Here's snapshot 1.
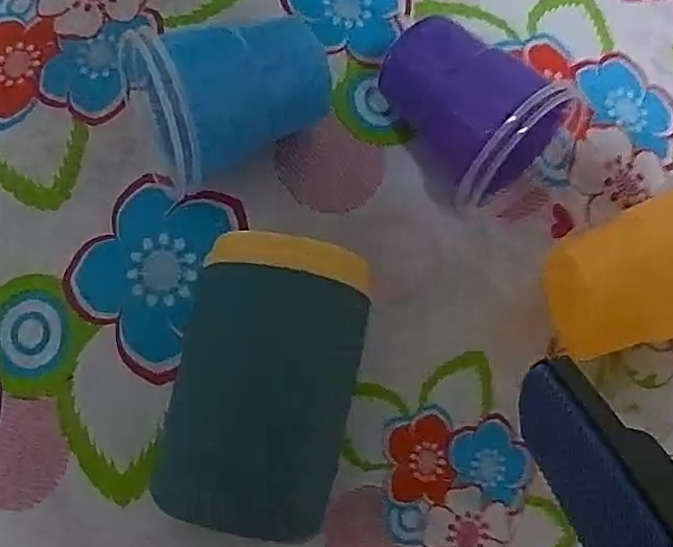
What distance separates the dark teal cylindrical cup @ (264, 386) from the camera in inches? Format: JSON {"answer_in": 8.6}
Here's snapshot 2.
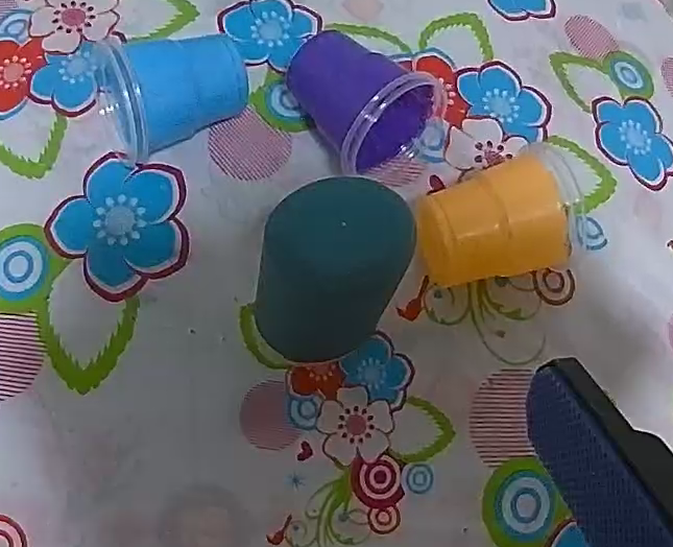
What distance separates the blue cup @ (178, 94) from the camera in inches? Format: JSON {"answer_in": 13.5}
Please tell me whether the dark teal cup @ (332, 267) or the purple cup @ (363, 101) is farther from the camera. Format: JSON {"answer": "purple cup"}
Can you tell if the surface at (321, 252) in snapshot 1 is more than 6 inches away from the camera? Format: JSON {"answer": true}
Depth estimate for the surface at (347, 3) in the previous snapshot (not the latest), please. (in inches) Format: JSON {"answer_in": 13.5}
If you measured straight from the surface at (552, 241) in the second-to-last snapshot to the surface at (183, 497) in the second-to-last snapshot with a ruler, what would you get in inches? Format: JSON {"answer_in": 8.3}
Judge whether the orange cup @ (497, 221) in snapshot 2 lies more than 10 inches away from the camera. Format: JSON {"answer": true}
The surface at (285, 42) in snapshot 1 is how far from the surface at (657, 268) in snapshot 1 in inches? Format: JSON {"answer_in": 7.4}
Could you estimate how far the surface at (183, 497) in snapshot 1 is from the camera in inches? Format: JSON {"answer_in": 8.3}
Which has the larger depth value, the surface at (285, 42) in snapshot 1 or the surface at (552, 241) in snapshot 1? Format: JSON {"answer": "surface at (552, 241) in snapshot 1"}
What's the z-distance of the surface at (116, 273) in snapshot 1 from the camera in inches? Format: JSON {"answer_in": 11.0}
